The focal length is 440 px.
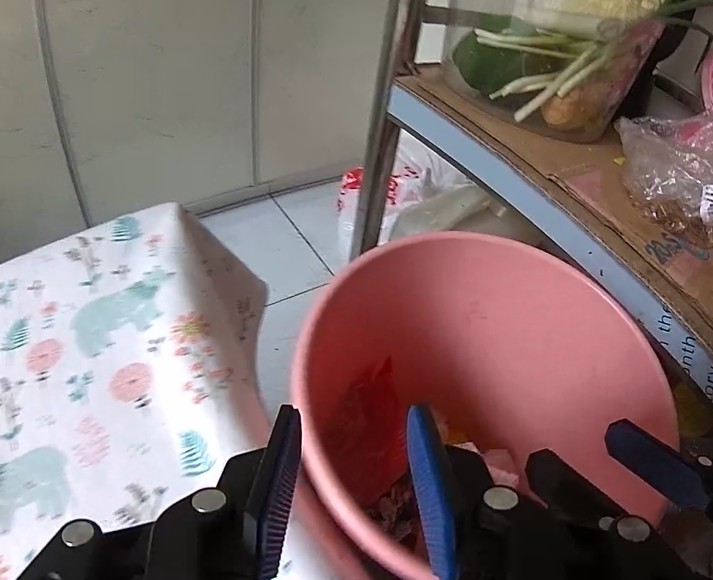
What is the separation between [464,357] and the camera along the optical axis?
0.350 meters

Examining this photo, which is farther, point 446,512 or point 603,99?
point 603,99

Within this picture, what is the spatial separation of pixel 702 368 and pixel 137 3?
2.931 ft

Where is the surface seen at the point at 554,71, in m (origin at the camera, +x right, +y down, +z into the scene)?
(0.169, -0.189, 0.321)

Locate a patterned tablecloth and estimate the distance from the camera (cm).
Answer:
(23,337), 20.3 cm

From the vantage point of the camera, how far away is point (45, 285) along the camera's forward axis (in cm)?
22.3

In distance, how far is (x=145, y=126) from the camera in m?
0.757

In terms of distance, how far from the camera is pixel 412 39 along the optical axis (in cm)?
40.4

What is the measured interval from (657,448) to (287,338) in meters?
0.732

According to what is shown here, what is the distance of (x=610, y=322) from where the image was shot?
26.4cm

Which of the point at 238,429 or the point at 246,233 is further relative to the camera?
the point at 246,233

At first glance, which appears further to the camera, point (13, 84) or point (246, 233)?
point (246, 233)

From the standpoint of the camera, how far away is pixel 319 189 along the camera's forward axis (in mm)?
1123

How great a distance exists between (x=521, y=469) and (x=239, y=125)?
83.2 cm

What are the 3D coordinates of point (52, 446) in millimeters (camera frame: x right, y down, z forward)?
(-147, 74, 169)

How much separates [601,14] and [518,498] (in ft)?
1.183

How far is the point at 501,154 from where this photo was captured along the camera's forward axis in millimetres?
340

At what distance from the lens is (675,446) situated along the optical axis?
0.628 feet
